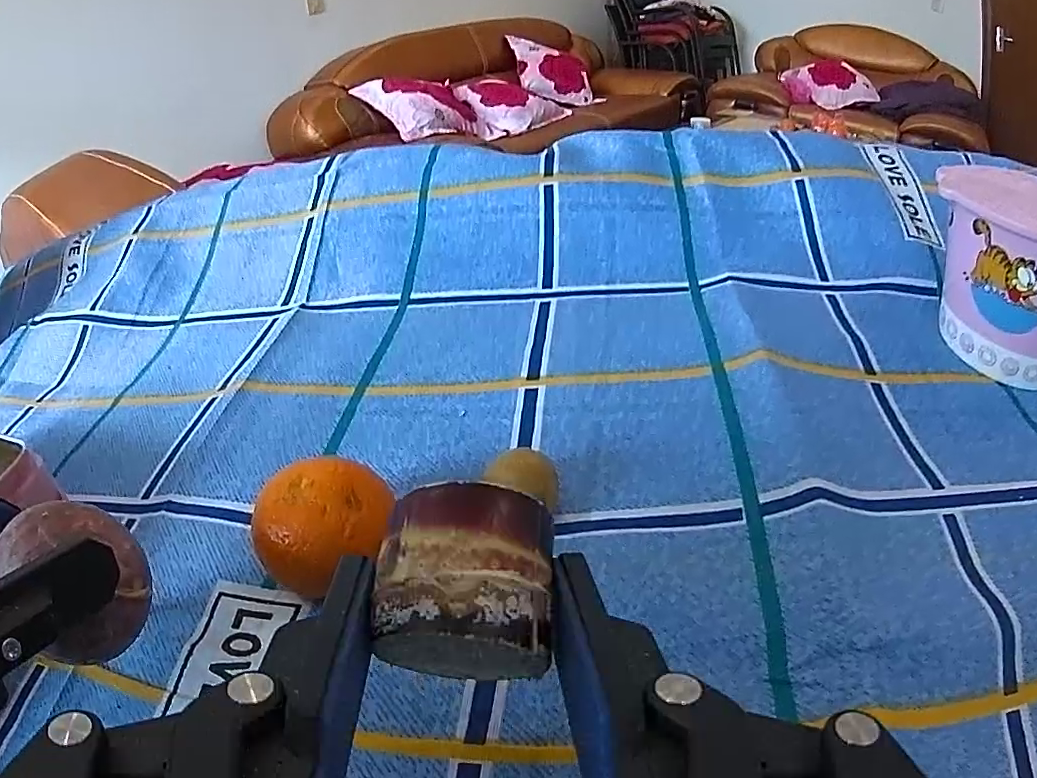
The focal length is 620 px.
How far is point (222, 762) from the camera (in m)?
0.062
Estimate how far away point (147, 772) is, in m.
0.063
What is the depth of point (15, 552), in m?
0.126
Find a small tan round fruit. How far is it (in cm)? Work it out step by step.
Location: (525, 470)
Edge pixels: (495, 458), (558, 488)
Apparent size = √((558 - 495)² + (488 - 458)²) = 70 px
Actual size ≈ 2.2 cm
Distance from the camera = focal length · actual size / apparent size = 620 · 2.2 / 70 = 19.5 cm
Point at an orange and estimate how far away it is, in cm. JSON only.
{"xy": [319, 510], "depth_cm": 17.3}
